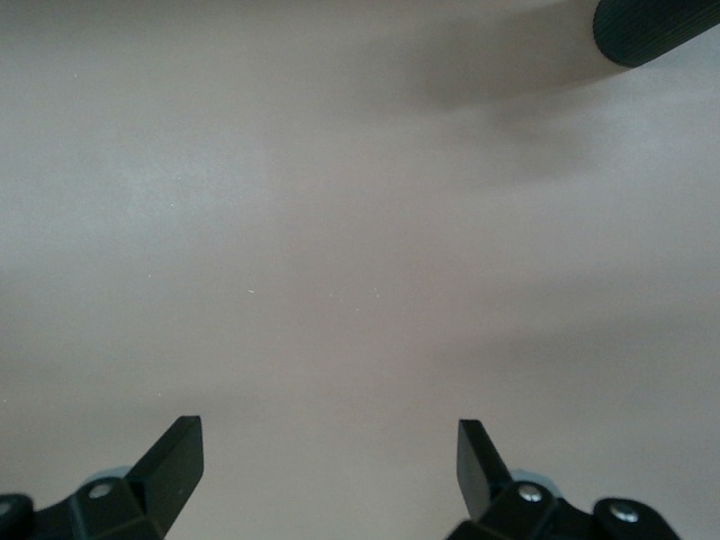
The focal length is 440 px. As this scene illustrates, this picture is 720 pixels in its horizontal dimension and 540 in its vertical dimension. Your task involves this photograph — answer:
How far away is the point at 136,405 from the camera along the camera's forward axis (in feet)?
1.893

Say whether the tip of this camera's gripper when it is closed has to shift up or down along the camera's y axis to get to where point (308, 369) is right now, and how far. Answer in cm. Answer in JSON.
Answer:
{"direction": "down", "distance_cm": 6.7}

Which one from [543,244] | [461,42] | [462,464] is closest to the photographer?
[462,464]

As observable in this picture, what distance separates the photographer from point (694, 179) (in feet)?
1.703

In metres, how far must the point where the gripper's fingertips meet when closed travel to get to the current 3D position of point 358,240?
0.387

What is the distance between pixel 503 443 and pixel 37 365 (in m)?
0.626

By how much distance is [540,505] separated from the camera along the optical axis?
10.0 centimetres

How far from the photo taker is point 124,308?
1.830ft

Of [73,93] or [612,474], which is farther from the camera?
[612,474]

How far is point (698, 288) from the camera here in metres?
0.538

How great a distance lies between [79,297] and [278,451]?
0.328 m

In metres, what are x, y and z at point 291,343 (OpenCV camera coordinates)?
(-0.091, 0.092, 0.560)

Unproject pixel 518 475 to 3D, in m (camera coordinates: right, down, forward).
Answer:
(0.208, 0.273, 0.579)

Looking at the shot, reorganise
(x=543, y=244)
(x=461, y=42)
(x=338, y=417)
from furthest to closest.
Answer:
(x=338, y=417) → (x=543, y=244) → (x=461, y=42)

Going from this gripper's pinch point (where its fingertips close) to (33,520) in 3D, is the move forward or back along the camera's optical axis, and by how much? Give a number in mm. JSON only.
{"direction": "back", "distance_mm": 62}

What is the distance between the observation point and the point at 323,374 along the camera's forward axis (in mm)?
564

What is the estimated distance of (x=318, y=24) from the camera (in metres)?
0.503

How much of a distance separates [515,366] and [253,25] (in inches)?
20.66

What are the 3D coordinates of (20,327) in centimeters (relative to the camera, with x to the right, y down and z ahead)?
(-44.8, 7.4, 56.5)

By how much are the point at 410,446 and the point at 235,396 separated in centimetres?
24.0

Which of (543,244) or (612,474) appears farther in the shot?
(612,474)

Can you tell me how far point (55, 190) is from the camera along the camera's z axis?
538mm

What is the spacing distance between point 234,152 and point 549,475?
0.584 meters

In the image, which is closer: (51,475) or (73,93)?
(73,93)

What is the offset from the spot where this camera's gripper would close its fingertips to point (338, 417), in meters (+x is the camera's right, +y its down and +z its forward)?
(-0.022, 0.133, 0.409)

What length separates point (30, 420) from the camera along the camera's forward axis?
0.583 meters

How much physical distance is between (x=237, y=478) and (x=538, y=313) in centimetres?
45.5
